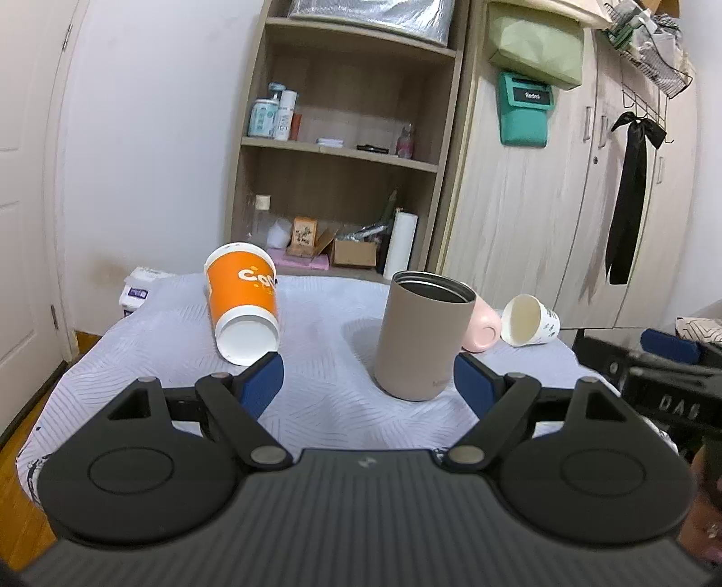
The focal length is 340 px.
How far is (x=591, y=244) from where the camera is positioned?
0.82m

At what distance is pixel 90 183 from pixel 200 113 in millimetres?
528

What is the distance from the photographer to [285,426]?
9.25 inches

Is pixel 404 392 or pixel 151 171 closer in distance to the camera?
pixel 404 392

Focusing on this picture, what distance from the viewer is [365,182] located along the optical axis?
3.329 feet

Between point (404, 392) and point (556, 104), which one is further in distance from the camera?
point (556, 104)

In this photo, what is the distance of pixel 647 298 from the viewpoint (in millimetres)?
965

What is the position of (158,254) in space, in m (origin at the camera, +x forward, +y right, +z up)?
(1.081, -0.768, 0.093)

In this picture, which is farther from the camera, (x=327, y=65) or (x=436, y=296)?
(x=327, y=65)

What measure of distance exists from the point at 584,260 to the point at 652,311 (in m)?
0.59

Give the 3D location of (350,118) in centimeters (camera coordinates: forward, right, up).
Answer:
(94.7, -4.4, 49.4)

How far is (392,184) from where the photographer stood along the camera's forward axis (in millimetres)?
1024

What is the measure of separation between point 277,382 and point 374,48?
2.833 ft

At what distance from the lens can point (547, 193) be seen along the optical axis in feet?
2.46

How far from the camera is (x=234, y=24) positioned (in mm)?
857

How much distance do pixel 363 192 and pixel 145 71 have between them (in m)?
0.94

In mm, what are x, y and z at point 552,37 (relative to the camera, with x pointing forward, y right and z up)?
(521, 422, 547)

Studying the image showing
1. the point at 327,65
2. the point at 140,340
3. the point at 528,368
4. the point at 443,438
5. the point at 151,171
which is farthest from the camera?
the point at 151,171

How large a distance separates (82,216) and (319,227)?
3.214 ft

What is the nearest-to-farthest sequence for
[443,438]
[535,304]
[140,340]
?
1. [443,438]
2. [140,340]
3. [535,304]

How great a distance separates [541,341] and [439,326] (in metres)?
0.27

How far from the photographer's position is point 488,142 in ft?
2.27

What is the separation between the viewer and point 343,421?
0.25 metres
